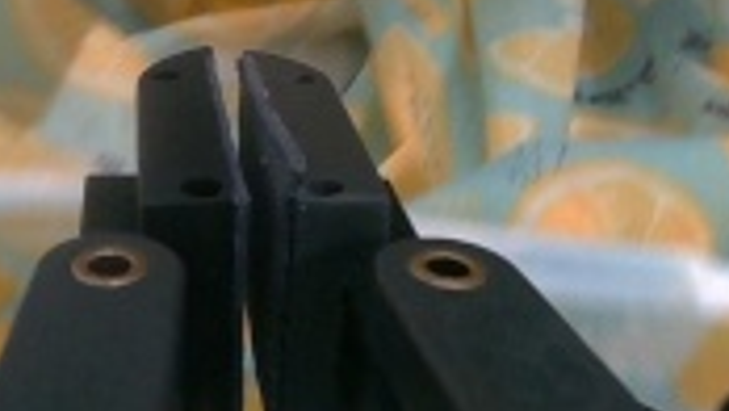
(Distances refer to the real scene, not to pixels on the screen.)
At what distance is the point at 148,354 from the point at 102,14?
157mm

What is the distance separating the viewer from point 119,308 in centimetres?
6.8

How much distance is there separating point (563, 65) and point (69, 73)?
0.11 meters

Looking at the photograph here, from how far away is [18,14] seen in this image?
17.8 centimetres

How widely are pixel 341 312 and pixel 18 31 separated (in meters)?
0.13

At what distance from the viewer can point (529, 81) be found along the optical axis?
0.22 metres

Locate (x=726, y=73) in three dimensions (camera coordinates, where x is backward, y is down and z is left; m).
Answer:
(-0.235, -0.032, -0.083)

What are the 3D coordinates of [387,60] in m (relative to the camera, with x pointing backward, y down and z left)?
(-0.209, -0.033, -0.005)

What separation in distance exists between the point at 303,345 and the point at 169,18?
155 millimetres

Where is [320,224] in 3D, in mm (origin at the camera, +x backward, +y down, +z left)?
(-80, 2, 4)

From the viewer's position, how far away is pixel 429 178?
0.20 m

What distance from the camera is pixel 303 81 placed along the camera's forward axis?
4.17 inches

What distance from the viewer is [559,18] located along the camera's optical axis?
22.8 cm

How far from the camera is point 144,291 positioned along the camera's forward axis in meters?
0.07

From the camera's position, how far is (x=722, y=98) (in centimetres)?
23.1

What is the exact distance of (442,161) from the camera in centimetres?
20.0

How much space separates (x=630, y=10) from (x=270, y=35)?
0.292 ft

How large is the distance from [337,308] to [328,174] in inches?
0.48
